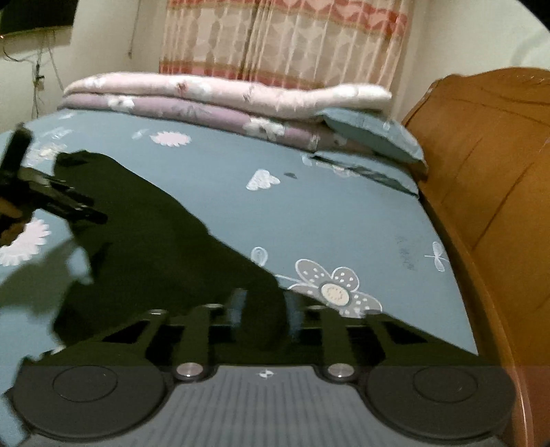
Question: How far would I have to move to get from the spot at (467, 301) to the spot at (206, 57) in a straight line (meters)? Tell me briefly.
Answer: About 2.86 m.

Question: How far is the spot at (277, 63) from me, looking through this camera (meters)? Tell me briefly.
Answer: Estimated at 2.05 m.

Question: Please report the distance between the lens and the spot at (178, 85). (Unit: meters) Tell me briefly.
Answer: 0.95 m or so.

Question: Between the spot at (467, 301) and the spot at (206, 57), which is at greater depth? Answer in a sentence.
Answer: The spot at (206, 57) is more distant.

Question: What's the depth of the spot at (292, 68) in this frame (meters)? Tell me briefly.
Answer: About 2.06 m.

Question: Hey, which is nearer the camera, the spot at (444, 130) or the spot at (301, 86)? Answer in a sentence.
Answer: The spot at (444, 130) sits closer.

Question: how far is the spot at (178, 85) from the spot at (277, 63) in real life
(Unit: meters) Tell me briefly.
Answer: 1.55 m or so.

